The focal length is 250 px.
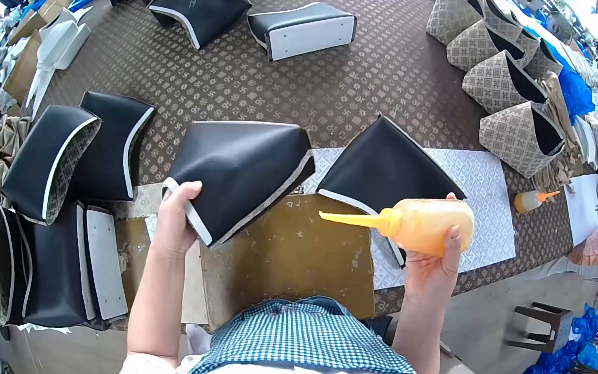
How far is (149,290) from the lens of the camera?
293 mm

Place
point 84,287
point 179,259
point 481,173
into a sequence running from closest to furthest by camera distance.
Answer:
point 179,259 → point 84,287 → point 481,173

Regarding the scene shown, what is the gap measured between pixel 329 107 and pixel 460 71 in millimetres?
586

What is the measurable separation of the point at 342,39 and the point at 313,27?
0.379ft

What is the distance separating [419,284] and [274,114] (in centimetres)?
55.1

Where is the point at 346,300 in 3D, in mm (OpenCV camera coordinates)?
(111, 264, 540)

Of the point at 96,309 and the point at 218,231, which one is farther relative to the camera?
the point at 96,309

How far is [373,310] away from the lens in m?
0.54

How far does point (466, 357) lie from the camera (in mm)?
1178

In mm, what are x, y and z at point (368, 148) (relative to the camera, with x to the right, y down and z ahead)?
(161, -91, 569)

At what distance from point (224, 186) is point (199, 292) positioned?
0.34 meters

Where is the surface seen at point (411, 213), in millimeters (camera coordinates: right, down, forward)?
(117, 26, 243)

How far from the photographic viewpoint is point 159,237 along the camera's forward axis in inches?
11.85

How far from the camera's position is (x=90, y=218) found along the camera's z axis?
0.47 meters

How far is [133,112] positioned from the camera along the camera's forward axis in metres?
0.61

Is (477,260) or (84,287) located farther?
(477,260)

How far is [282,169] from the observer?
401 mm

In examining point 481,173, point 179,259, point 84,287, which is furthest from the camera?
point 481,173

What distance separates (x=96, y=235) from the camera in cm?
47.6

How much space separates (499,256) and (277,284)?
68.3 cm

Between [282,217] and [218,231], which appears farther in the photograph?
[282,217]

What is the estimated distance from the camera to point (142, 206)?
1.933 ft

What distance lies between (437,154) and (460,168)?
92 mm
